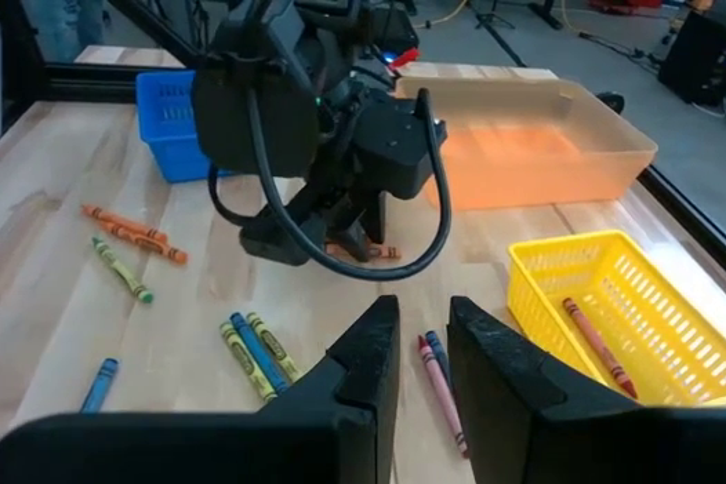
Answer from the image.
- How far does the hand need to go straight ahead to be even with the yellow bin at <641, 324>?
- Something like 21.3 centimeters.
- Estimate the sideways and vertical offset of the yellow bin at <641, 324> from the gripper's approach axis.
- It's 18.8 centimeters right and 12.6 centimeters down.
